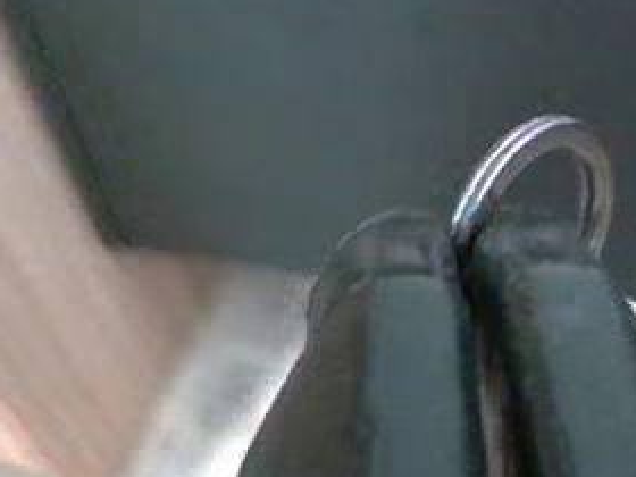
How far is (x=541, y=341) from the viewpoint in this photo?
67mm

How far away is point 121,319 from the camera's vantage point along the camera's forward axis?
87.2 centimetres

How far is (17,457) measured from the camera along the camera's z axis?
0.820 meters

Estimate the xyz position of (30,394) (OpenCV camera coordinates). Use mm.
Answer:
(-226, 124, 764)

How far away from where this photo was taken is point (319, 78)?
0.601m

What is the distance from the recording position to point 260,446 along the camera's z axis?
68 millimetres

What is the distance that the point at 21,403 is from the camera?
75.3 centimetres

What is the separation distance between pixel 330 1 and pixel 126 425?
51.3 centimetres

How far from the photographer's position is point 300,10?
0.565 meters

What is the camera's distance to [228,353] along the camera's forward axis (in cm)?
100.5

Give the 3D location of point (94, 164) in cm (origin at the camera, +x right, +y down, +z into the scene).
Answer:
(-17.1, -5.8, 74.4)

